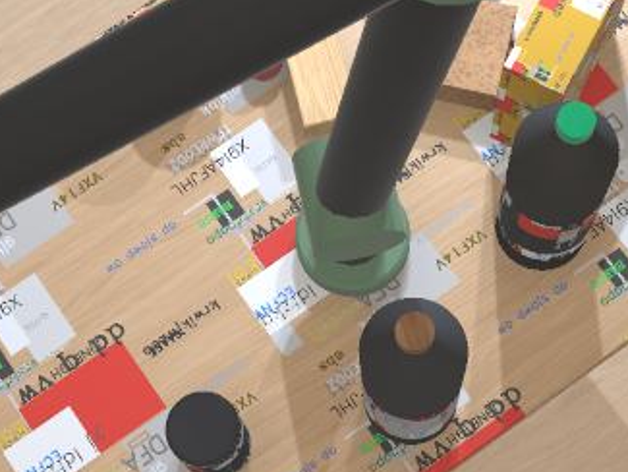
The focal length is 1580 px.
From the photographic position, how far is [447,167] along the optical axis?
1552mm

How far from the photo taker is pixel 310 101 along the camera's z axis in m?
1.537

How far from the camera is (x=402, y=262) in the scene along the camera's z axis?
149.9 centimetres

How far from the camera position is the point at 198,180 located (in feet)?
5.121

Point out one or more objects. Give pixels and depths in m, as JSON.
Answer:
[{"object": "box", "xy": [567, 28], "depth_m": 1.378}, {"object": "bottle", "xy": [555, 184], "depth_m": 1.284}]

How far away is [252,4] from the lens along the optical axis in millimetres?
892

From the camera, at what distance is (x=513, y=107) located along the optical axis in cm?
145.1

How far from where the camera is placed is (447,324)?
125.1 centimetres
